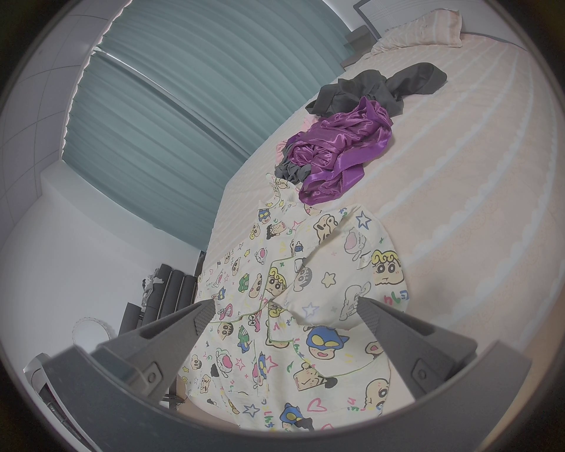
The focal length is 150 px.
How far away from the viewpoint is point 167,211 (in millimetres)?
1733

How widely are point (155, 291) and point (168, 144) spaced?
1.637m

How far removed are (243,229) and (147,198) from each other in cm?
195.9

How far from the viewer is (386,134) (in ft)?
0.770

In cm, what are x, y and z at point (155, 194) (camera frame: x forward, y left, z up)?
(155.5, 160.5, 39.5)

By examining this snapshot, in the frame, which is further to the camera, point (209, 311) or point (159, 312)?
point (159, 312)

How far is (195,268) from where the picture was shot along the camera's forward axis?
199.8 centimetres

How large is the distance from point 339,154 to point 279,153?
31.9 cm

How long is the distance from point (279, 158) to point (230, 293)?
1.609ft

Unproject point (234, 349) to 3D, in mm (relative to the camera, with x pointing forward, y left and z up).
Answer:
(240, 94, -240)

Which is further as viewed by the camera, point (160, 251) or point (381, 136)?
point (160, 251)

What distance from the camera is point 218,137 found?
1318mm

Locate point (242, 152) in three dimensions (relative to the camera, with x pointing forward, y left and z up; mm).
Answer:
(1441, 411, 753)

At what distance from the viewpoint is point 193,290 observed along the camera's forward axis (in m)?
1.784

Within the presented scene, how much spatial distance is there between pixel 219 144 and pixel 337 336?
67.19 inches

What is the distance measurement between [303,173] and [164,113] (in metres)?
1.688

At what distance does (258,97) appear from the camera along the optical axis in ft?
3.733

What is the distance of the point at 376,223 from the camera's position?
170mm

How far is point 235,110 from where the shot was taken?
1179 millimetres

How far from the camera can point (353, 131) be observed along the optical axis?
262mm

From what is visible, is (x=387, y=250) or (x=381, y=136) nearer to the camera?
(x=387, y=250)

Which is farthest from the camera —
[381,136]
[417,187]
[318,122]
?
[318,122]

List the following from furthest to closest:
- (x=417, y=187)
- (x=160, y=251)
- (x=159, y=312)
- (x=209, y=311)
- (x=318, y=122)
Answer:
(x=160, y=251) > (x=159, y=312) > (x=318, y=122) > (x=417, y=187) > (x=209, y=311)
